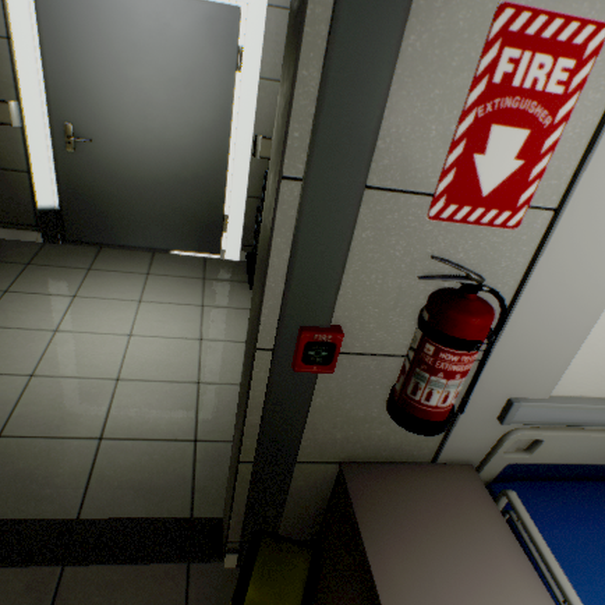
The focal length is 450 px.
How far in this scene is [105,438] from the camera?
227cm

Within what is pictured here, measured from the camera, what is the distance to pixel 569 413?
1.58 m

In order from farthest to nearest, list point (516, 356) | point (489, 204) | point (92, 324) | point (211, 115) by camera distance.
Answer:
point (211, 115) > point (92, 324) > point (516, 356) > point (489, 204)

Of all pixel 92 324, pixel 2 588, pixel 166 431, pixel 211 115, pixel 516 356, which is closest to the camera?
pixel 516 356

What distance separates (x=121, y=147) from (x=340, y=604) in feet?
12.5

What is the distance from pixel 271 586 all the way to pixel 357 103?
4.45ft

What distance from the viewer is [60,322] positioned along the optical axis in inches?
122

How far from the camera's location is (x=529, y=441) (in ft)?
5.57

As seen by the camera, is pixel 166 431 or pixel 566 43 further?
pixel 166 431

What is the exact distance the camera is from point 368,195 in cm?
112

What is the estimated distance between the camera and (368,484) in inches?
57.9

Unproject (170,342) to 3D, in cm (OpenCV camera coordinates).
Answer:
(-95, 29, 314)

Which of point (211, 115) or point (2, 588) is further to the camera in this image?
point (211, 115)

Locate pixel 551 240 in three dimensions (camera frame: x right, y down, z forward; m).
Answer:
(0.65, -0.16, 1.25)

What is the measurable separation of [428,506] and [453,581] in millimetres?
246

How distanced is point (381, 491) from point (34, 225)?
160 inches

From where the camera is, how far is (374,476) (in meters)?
1.51

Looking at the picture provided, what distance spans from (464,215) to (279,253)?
48 centimetres

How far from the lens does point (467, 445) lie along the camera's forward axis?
163 centimetres

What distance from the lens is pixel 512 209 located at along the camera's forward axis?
3.95ft

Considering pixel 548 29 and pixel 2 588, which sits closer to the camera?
pixel 548 29

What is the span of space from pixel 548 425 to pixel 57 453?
2.22 metres

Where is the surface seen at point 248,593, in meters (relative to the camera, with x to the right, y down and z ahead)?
(-0.17, 0.91, 1.30)
